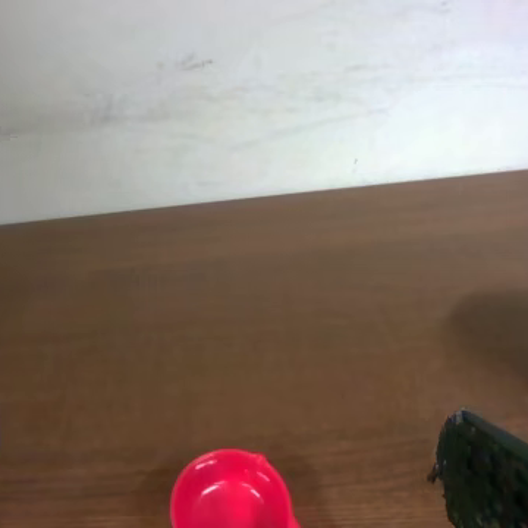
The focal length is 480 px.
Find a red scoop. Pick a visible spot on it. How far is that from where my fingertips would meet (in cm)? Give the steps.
Where the fingertips would meet: at (220, 433), depth ~ 9.5 cm
Red scoop: at (229, 492), depth ~ 24.9 cm
Forward = object depth - fingertip depth = 24.9 - 9.5 = 15.4 cm
Right of the fingertips ~ 0.3 cm
Down from the fingertips ~ 8.6 cm
Distance = sqrt(forward**2 + right**2 + down**2) = sqrt(15.4**2 + 0.3**2 + 8.6**2) = 17.6 cm
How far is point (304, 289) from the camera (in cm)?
43.0
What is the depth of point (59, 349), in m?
0.395
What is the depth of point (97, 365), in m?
0.373
